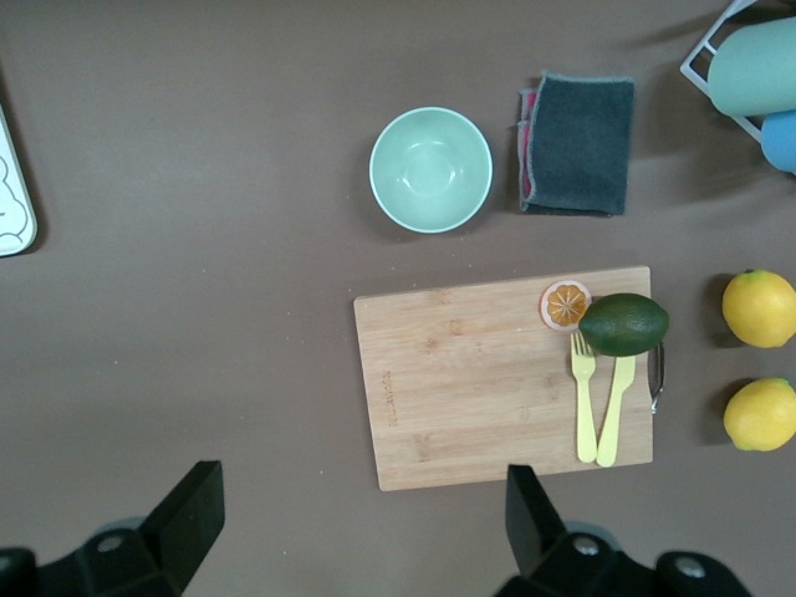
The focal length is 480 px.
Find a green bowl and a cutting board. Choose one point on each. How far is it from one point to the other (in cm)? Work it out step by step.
Green bowl: pixel (429, 158), depth ≈ 50.7 cm
Cutting board: pixel (470, 382), depth ≈ 55.4 cm
Difference across the image ≈ 24.9 cm
Depth difference = 55.4 - 50.7 = 4.7 cm
Distance = sqrt(difference across the image^2 + depth difference^2) = sqrt(24.9^2 + 4.7^2) = 25.3 cm
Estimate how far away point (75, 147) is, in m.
0.523
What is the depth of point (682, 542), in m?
0.602
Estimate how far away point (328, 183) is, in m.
0.528
